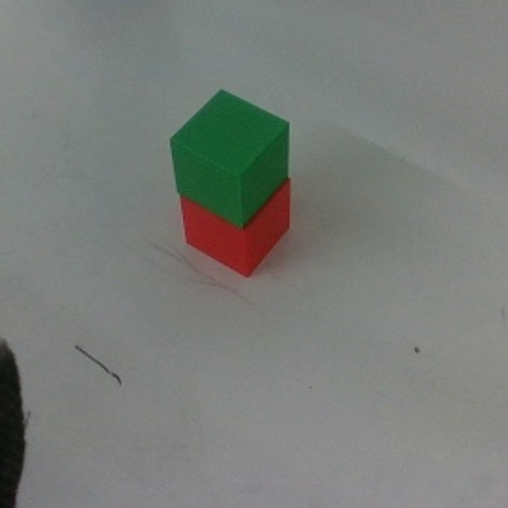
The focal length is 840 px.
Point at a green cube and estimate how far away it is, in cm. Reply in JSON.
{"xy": [230, 155], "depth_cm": 47.3}
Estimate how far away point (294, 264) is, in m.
0.552
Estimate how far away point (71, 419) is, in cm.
48.5
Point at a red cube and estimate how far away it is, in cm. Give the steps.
Location: (236, 230)
Edges: (185, 241), (290, 224)
Span in pixels = sqrt((290 - 185)^2 + (241 - 224)^2) = 106 px
True span ≈ 7.0 cm
Depth = focal length * true span / span in pixels = 840 * 7.0 / 106 = 55.5 cm
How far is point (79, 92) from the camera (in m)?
0.659
